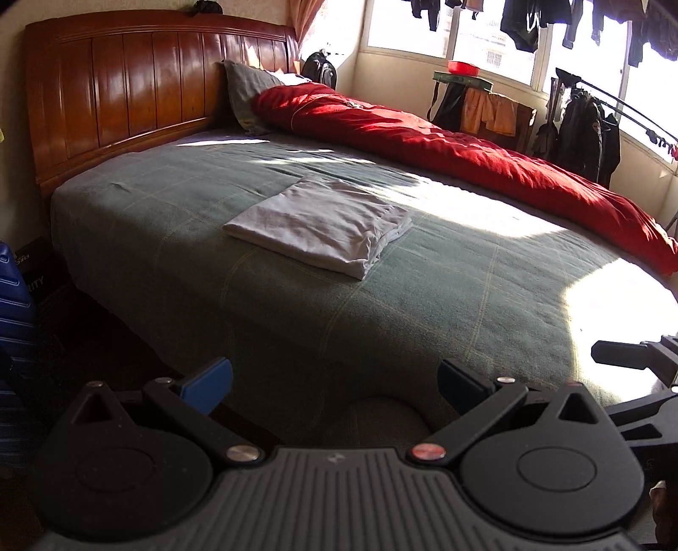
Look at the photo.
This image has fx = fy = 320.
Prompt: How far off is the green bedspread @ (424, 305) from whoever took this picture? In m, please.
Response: 0.376

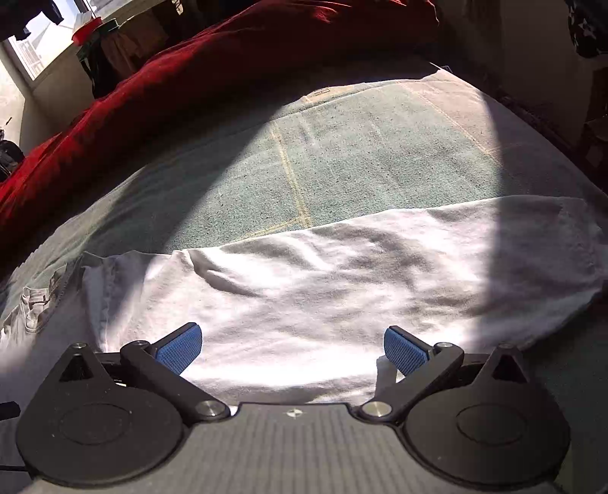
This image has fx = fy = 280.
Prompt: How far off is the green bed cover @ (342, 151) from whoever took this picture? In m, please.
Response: 0.267

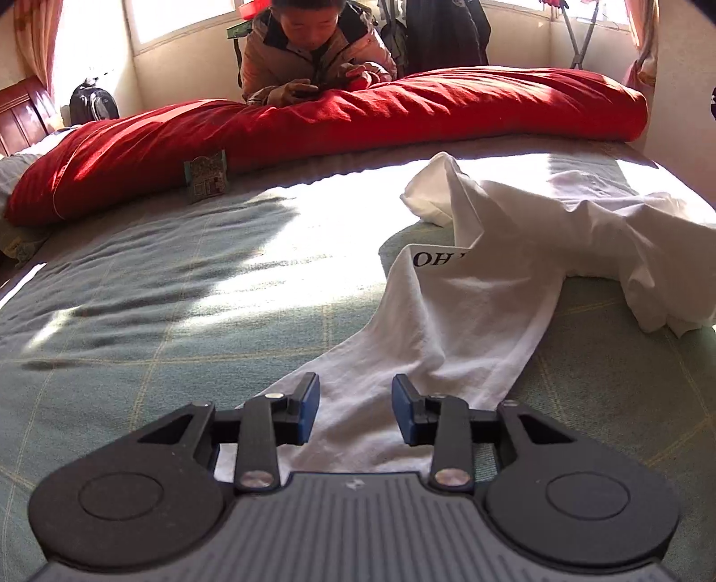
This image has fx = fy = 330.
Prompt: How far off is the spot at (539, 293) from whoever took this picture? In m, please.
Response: 0.256

